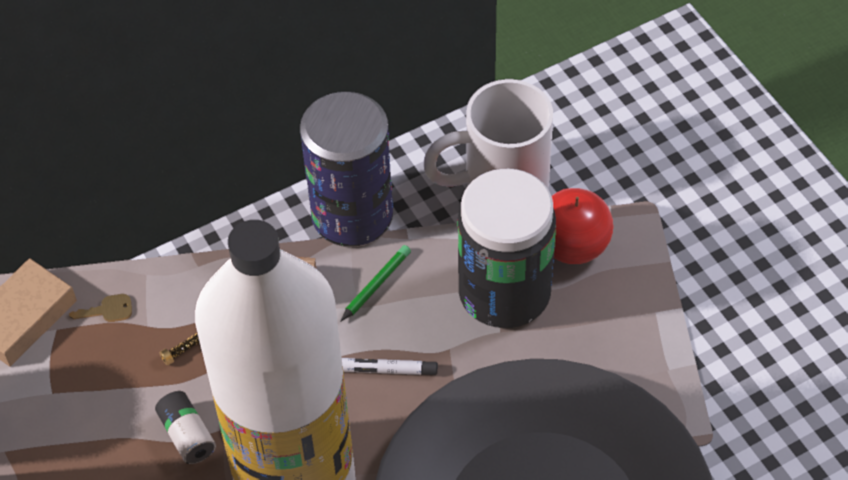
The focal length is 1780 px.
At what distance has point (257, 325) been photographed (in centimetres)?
107.7

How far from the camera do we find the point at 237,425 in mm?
1162

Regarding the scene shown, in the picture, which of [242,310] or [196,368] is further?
[196,368]

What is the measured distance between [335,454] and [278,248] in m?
0.22

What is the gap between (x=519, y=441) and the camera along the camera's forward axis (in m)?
1.32

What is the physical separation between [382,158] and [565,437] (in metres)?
0.25

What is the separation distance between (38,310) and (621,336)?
1.473 feet

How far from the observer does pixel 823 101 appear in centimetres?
244.1

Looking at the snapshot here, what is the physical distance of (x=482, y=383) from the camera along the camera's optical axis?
132.8cm

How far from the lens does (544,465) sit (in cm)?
130.6

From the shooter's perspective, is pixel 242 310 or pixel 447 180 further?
pixel 447 180

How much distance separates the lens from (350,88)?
1.99m

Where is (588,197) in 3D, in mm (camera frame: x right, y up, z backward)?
(127, 33, -1382)

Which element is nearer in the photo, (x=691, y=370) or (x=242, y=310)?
(x=242, y=310)

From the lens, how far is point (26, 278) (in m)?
1.39

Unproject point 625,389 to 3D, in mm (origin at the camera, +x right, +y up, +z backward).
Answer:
(149, -111, -1321)

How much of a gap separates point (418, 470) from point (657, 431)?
177mm
